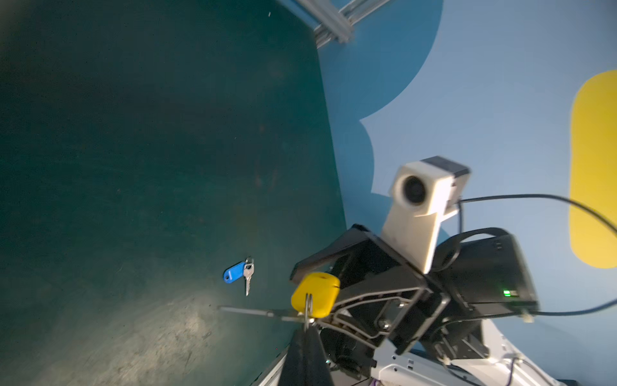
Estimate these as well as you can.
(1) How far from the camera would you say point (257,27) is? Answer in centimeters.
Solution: about 44.9 centimeters
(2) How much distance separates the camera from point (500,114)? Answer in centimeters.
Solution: about 48.6 centimeters
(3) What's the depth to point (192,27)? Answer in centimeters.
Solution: about 33.9 centimeters
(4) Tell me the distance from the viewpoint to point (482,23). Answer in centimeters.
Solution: about 47.1 centimeters
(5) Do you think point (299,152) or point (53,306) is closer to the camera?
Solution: point (53,306)
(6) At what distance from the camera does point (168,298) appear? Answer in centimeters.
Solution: about 28.8 centimeters
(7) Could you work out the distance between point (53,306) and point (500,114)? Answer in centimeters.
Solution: about 79.5 centimeters
